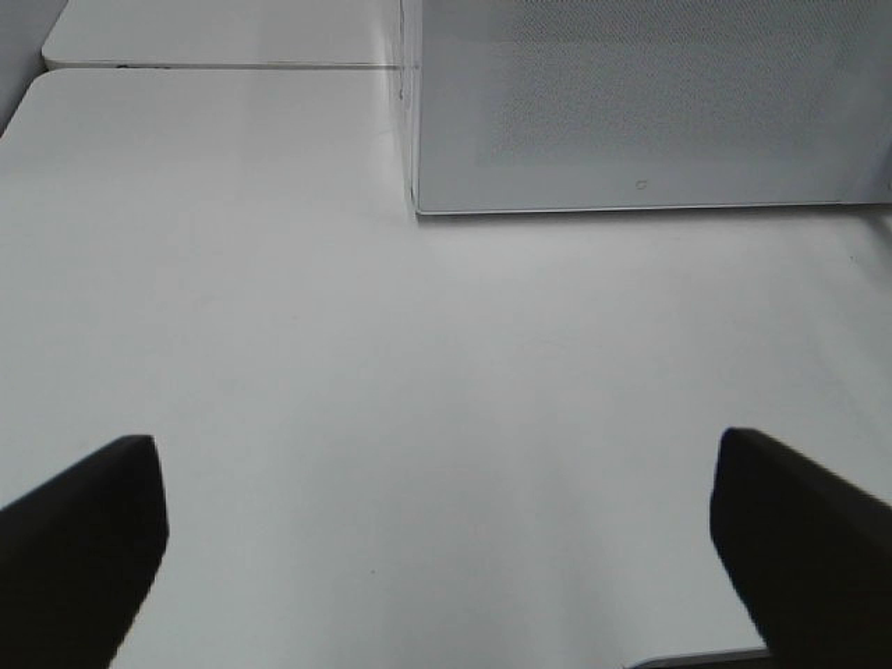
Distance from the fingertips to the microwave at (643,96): forty centimetres.
